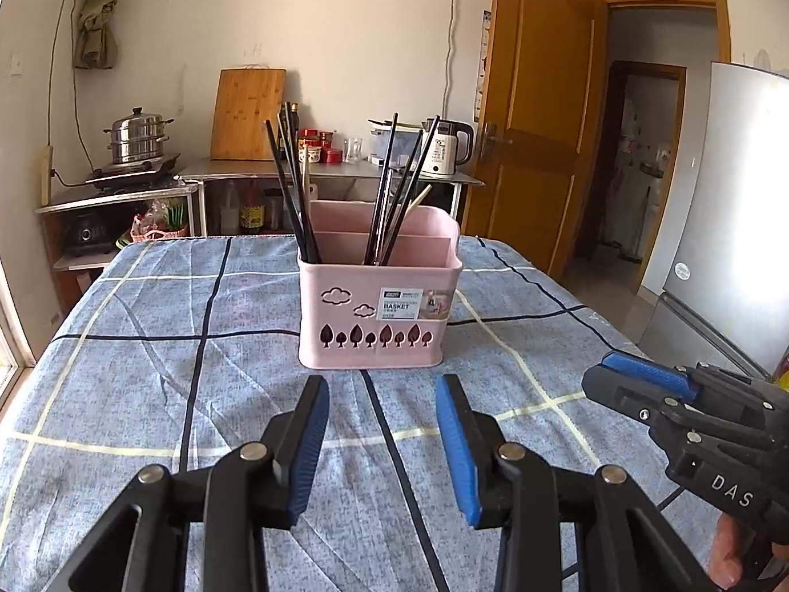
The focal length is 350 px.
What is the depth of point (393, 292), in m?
0.308
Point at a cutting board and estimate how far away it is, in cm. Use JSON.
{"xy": [250, 95], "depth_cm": 130.8}
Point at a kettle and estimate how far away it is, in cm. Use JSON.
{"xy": [441, 162], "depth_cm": 130.0}
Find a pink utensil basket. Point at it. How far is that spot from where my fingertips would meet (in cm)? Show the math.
Where the fingertips would meet: pixel (379, 385), depth ≈ 13.1 cm
Pink utensil basket: pixel (364, 317), depth ≈ 31.8 cm
Forward = object depth − fingertip depth = 31.8 − 13.1 = 18.7 cm
Right of the fingertips ≈ -1.4 cm
Down from the fingertips ≈ -1.4 cm
Straight-line distance = √(forward² + right² + down²) = √(18.7² + (-1.4)² + (-1.4)²) = 18.8 cm
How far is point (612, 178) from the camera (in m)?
2.819
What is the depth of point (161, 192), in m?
1.001
